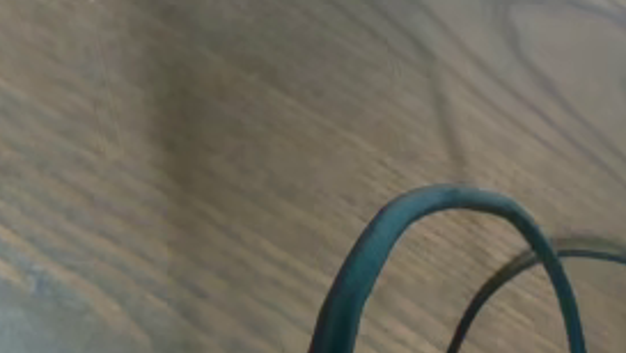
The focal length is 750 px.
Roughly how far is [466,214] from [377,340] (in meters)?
0.085

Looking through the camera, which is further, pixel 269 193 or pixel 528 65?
pixel 528 65

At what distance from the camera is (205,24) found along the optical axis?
0.376m

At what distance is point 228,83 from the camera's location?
14.74 inches

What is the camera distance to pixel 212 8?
0.378m

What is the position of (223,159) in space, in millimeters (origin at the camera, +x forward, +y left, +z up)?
(366, 44, 8)

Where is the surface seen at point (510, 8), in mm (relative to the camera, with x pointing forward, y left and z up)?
(439, -108, 92)

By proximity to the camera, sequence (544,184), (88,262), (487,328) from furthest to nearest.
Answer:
(544,184)
(487,328)
(88,262)

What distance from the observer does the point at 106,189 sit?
0.344 m

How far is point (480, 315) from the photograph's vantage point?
1.313ft

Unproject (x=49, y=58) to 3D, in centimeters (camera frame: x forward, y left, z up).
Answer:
(34.6, 12.3, 5.5)

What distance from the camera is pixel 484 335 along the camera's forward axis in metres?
0.399

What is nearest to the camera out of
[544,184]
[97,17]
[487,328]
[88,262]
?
[88,262]

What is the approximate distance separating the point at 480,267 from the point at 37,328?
0.230m

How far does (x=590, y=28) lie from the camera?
457 millimetres

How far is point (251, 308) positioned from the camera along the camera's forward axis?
358mm

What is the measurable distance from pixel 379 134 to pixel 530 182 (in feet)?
0.306

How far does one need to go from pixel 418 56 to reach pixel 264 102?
9.1 cm

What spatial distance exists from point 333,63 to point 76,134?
0.136 metres

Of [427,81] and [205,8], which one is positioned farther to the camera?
[427,81]

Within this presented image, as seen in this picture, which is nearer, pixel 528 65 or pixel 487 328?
pixel 487 328

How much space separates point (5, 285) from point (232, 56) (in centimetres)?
15.6

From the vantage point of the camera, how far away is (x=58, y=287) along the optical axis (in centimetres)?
32.8
